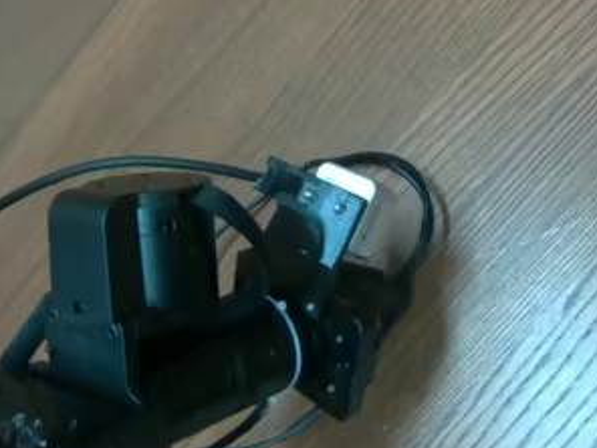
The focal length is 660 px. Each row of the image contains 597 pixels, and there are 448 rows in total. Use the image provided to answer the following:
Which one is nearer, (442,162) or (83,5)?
(442,162)

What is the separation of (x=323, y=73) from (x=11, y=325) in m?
0.390

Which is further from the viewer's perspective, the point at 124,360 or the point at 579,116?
the point at 579,116

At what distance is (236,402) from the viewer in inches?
12.47

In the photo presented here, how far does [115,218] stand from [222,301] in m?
0.087

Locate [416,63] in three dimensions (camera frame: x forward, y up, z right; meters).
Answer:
(0.488, 0.121, 0.090)

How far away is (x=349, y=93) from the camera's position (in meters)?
0.512

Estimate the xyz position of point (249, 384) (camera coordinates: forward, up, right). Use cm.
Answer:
(32.0, -7.8, -2.3)

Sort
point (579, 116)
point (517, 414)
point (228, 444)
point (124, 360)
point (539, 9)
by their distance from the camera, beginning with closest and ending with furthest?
point (124, 360)
point (517, 414)
point (579, 116)
point (539, 9)
point (228, 444)

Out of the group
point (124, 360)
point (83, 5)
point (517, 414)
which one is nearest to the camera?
point (124, 360)

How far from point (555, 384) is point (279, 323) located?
17.3 centimetres

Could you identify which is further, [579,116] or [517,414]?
[579,116]

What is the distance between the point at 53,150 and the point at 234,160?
23.8 cm

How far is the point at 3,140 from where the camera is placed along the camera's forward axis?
0.736 m

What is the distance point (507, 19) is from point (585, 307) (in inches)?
8.36

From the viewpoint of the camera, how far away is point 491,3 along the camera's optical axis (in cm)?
46.7

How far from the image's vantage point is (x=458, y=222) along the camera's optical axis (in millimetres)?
438

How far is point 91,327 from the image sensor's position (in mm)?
274

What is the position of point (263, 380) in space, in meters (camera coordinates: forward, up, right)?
(0.327, -0.077, -0.017)

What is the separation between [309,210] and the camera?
1.141ft

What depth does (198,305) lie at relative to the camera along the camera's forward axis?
291 millimetres

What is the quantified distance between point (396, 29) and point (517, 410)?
295mm

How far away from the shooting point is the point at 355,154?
491mm
